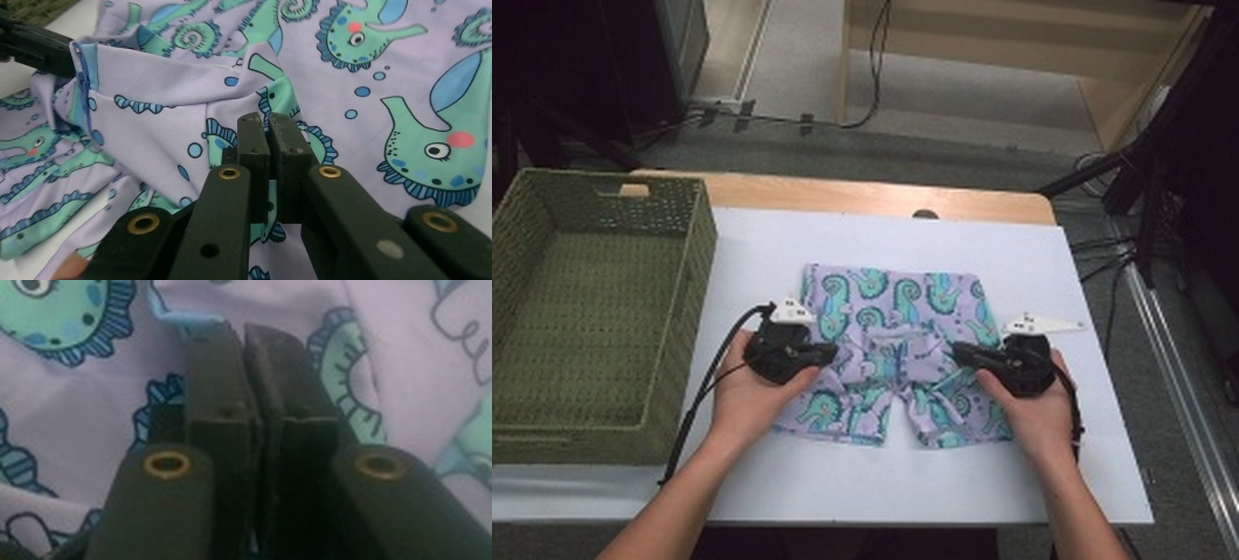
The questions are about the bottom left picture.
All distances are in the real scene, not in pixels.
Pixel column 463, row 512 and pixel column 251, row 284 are 2.6 in apart.
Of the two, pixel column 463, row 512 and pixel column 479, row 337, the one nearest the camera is pixel column 463, row 512.
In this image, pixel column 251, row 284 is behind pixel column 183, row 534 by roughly 2.2 in.
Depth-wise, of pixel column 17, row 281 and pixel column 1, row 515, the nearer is pixel column 1, row 515.
